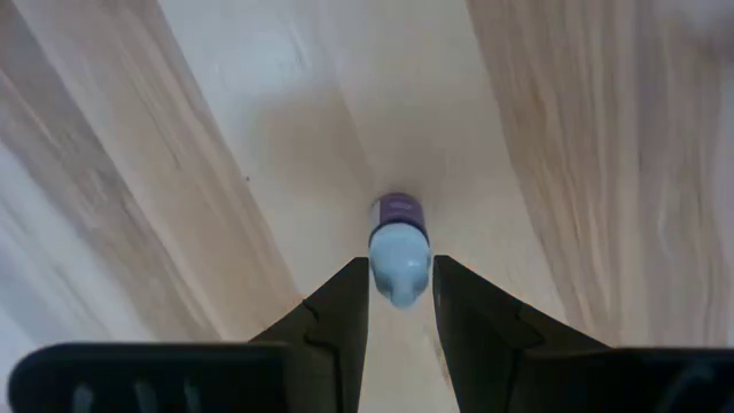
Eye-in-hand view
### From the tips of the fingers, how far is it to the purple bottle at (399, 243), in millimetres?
11

